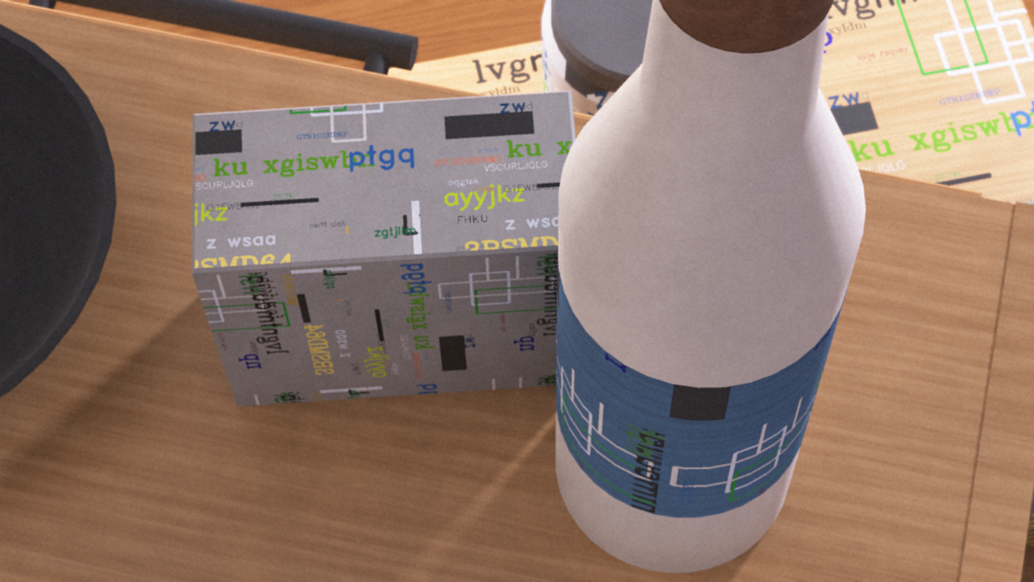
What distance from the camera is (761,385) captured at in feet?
1.377

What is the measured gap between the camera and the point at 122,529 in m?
0.525

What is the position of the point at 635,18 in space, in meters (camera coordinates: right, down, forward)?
(0.050, -0.114, 0.872)

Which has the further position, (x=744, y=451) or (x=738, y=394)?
(x=744, y=451)

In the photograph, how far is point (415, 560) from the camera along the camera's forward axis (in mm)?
521

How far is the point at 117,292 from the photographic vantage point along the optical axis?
1.821 feet

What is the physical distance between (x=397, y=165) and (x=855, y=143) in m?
0.558

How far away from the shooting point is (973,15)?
40.77 inches

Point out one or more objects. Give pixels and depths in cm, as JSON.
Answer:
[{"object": "box", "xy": [381, 245], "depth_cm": 47.2}]

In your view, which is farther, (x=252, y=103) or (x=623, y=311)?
(x=252, y=103)

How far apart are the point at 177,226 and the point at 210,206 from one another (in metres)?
0.089

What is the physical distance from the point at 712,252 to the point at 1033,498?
19.98 inches

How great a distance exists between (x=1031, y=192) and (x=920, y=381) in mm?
476

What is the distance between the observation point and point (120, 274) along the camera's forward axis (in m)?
0.557

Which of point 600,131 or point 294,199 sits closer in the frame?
point 600,131

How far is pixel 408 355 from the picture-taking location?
0.518 meters

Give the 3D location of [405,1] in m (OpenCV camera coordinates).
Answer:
(-0.114, -0.297, 2.137)

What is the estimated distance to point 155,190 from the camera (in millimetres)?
569
